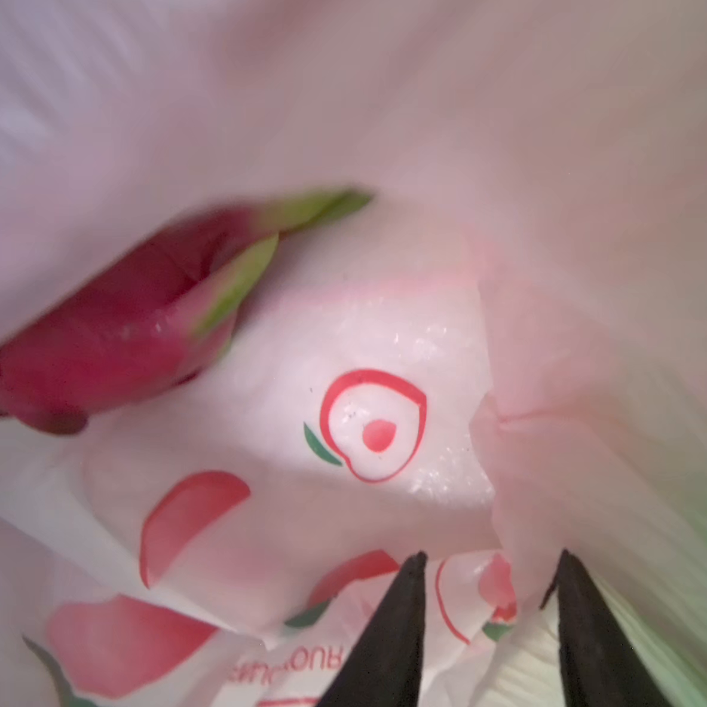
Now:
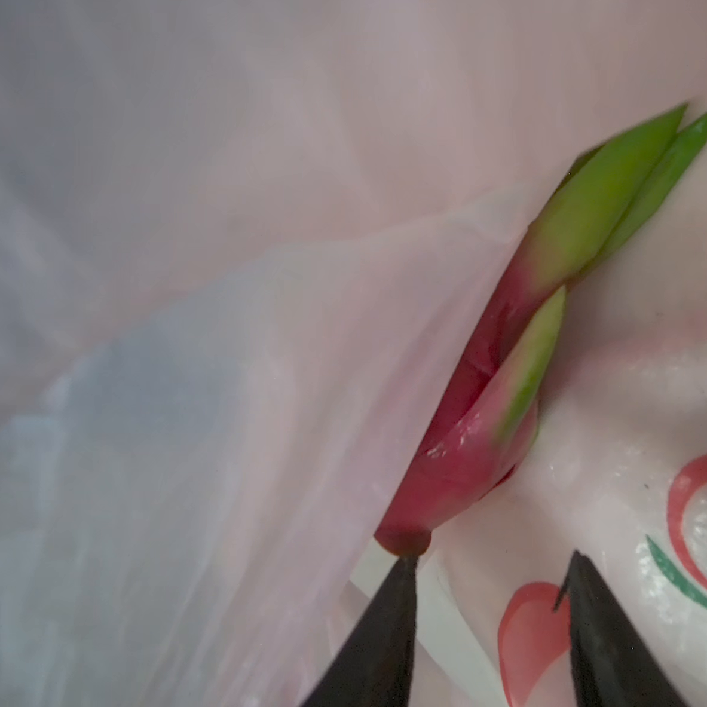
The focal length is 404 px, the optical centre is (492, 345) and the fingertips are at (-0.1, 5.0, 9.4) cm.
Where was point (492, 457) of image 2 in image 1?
[183, 349]
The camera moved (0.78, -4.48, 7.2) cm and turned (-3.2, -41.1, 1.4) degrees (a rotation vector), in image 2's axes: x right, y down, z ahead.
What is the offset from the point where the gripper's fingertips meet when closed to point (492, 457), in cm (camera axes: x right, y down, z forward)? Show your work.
Match in image 1: (183, 349)
Lens distortion: small
Without the rotation = (183, 349) rotated by (3.2, 41.1, -1.4) degrees = (518, 330)
Shift in y = 330 - 457 = -127 px
Pixels from centre = 330 - 345 = -15 px
Depth = (focal length * move down - pixels from centre * move ahead) / shift = (404 * (-4.48) - (-15) * 7.2) / (-127) = (-1809.92 - (-108)) / (-127) = -1701.92 / (-127) = 13.4 cm
Right of the camera: about 0.0 cm
Down from the camera: about 3.5 cm
From the fingertips = (right, down, depth) - fingertips = (0.0, 3.5, 13.4) - (-0.1, 5.0, 9.4) = (0.1, -1.5, 4.0) cm
Between the fingers? no
